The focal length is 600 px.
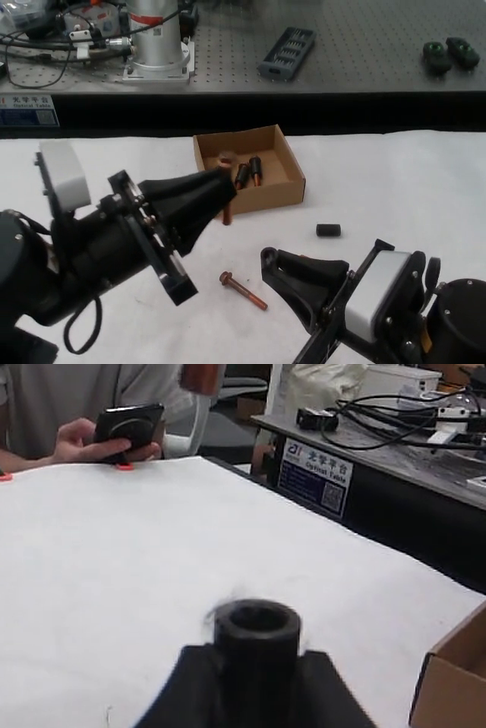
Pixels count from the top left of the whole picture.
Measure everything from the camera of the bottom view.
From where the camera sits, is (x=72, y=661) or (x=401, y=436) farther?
(x=401, y=436)

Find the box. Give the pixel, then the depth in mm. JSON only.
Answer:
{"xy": [480, 699], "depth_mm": 311}

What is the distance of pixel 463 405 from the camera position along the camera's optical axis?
70.8 centimetres

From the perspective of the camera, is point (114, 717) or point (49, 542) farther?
point (49, 542)

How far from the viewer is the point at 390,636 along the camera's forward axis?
434 millimetres

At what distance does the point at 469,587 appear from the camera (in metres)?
0.559

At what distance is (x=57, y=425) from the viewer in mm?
950

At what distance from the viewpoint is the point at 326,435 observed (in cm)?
73.4

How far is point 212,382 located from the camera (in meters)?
0.135

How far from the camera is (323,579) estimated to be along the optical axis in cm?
50.4

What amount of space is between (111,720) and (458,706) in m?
0.186

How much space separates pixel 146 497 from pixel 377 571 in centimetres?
25.2

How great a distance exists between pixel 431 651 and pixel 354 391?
262.7 centimetres

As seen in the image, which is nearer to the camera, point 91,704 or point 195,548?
point 91,704

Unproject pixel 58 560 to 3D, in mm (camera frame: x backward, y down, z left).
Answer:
(-475, 12, 147)

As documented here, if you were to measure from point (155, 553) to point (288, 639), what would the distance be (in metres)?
0.404

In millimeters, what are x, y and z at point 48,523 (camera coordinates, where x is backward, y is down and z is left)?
(-532, -20, 174)

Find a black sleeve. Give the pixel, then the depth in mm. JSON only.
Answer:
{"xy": [256, 693], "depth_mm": 113}

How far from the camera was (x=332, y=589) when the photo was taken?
1.601 ft
